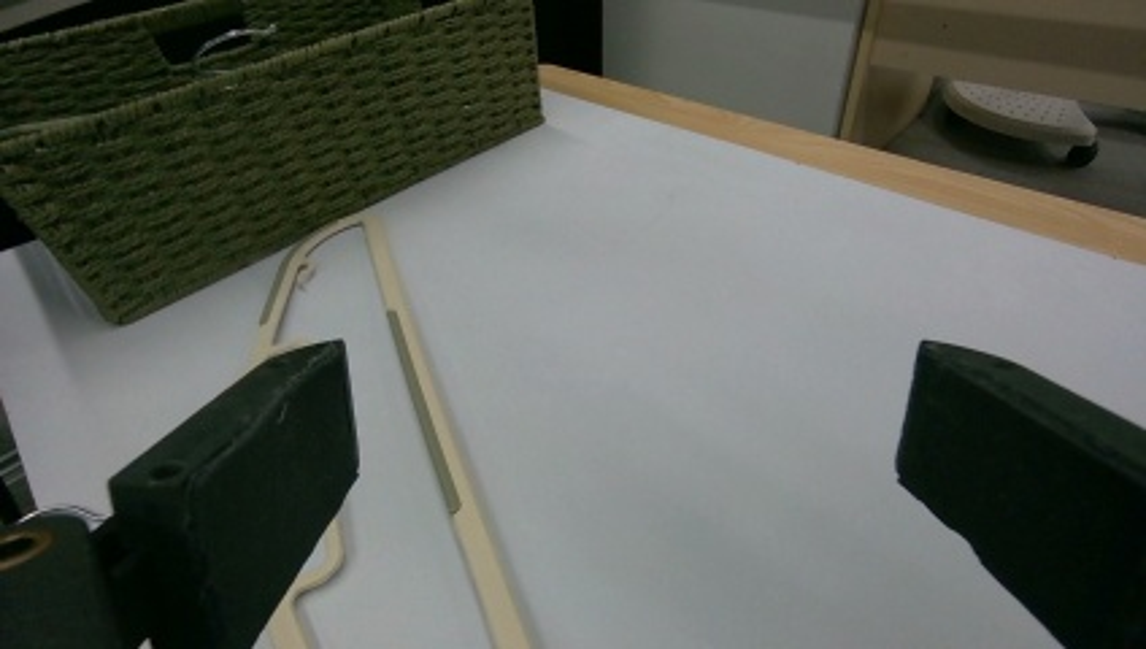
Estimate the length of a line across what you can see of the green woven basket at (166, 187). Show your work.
Actual size ≈ 36.3 cm
Edge pixels: (41, 238), (536, 83)
Apparent size = sqrt((536 - 41)^2 + (238 - 83)^2) = 519 px
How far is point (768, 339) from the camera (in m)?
0.32
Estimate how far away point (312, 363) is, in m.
0.08
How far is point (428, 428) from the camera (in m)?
0.28
